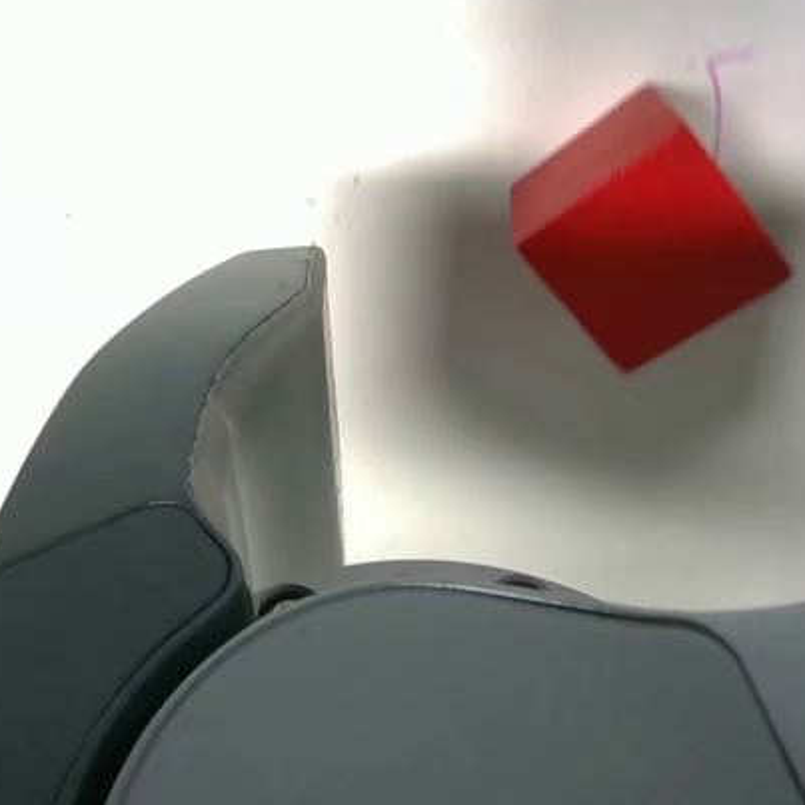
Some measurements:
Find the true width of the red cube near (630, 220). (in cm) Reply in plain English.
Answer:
In reality, the red cube near (630, 220) is 4 cm wide.
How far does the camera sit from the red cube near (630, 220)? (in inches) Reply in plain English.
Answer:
The camera sees the red cube near (630, 220) at a depth of 6 in.
